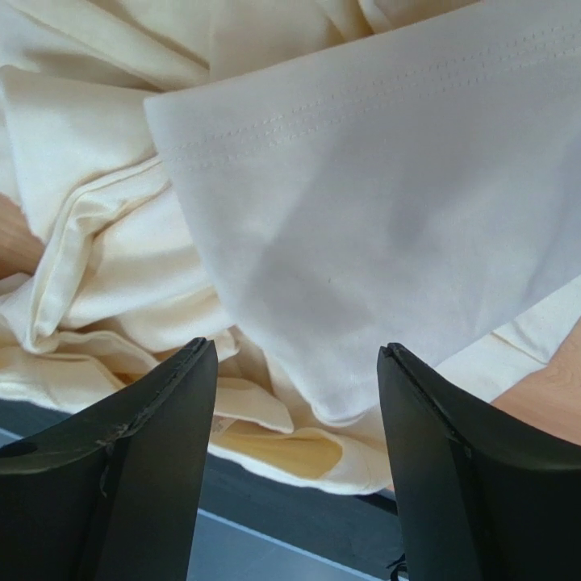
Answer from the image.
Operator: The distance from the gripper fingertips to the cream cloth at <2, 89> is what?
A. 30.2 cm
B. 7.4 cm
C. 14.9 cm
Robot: C
